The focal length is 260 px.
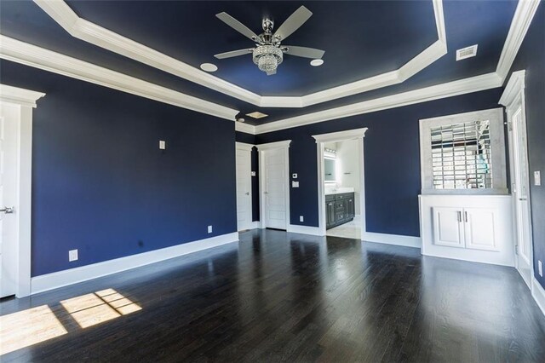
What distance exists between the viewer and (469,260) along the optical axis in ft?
12.2

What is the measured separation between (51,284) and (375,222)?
16.4 feet

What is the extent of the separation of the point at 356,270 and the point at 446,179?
2267 mm

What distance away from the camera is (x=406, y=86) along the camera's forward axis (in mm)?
4152

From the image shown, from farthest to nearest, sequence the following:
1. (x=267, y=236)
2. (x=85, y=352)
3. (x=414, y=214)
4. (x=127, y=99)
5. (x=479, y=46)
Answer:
(x=267, y=236)
(x=414, y=214)
(x=127, y=99)
(x=479, y=46)
(x=85, y=352)

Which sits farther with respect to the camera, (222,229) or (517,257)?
(222,229)

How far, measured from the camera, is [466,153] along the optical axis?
13.2 feet

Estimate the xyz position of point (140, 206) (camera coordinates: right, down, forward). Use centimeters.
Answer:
(-198, 38, 383)

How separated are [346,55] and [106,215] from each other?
3.84 meters

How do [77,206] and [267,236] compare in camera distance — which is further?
[267,236]

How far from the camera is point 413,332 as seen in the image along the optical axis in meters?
2.00

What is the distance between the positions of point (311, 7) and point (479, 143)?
11.1ft

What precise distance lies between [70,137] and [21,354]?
7.66ft

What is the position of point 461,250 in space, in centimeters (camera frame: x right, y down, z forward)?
(280, 102, 377)

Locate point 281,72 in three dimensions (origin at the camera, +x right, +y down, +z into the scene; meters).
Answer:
(0.13, -1.62, 3.82)

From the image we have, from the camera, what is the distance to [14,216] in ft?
9.18

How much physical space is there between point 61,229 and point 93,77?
6.41 feet

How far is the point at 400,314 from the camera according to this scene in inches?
89.0

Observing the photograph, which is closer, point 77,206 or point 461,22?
point 461,22

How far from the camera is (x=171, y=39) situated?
288cm

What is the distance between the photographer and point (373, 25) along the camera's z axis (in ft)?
8.94

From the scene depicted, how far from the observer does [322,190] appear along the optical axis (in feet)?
18.6

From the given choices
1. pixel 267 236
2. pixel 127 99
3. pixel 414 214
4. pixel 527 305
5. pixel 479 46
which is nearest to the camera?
pixel 527 305
